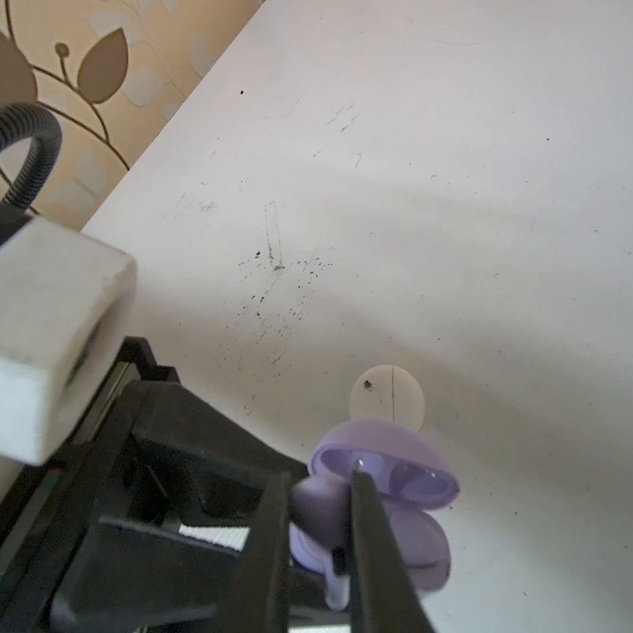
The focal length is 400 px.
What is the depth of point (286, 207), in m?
0.408
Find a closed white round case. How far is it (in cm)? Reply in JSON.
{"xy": [388, 400], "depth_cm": 25.3}
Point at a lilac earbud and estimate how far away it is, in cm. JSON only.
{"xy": [317, 505], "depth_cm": 8.9}
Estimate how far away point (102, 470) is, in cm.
11.4
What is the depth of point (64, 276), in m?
0.070
